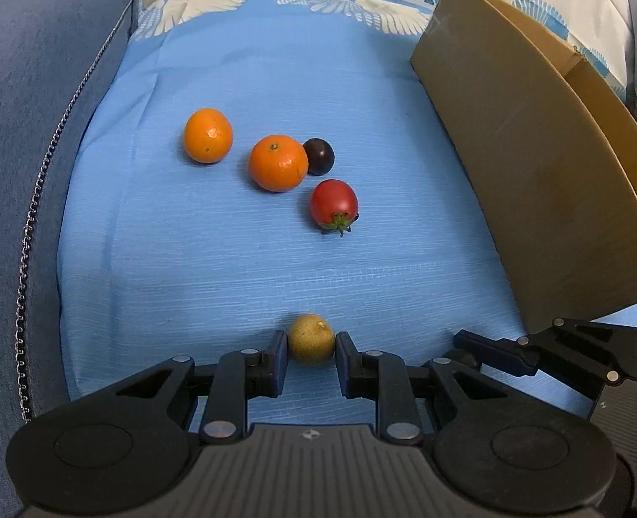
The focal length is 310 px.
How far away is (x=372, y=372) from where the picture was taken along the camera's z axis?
4.03 inches

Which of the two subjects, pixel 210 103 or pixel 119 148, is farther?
pixel 210 103

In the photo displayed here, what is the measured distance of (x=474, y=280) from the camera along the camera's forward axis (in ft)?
0.721

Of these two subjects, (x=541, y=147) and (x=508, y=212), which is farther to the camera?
(x=508, y=212)

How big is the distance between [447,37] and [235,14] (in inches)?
10.33

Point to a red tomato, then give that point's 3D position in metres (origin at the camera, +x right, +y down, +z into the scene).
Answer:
(333,206), at (0.010, -0.033, 0.192)

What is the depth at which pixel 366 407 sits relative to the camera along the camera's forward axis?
168 millimetres

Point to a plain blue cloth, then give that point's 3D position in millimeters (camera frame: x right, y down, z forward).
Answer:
(247, 277), at (-43, 11, 184)

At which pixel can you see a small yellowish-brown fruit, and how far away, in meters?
[310,345], 0.147 meters

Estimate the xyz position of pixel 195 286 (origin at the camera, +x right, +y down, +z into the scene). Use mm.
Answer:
(-73, 16, 175)

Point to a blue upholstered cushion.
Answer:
[38, 109]

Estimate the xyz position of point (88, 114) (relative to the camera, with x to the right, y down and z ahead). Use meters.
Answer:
(-0.212, -0.135, 0.208)

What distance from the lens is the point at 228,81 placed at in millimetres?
246

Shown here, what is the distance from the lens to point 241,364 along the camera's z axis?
93mm

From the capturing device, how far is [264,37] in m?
0.284

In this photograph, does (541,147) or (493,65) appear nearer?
(541,147)

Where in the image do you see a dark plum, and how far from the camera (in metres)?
(320, 156), 0.213 metres

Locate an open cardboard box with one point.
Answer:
(531, 160)

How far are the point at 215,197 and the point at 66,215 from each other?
110 millimetres

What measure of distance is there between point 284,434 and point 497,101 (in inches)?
10.81

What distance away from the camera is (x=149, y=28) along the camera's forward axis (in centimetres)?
28.7

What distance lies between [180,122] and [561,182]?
11.46 inches

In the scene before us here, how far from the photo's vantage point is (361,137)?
0.252m
